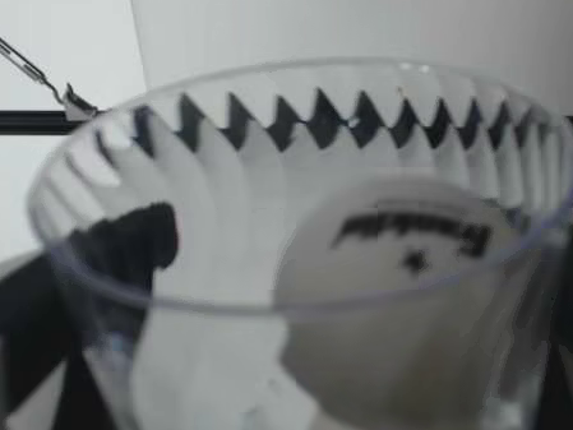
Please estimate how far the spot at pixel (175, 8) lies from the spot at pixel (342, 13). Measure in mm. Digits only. 159
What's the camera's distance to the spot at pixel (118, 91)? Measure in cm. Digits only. 77.8
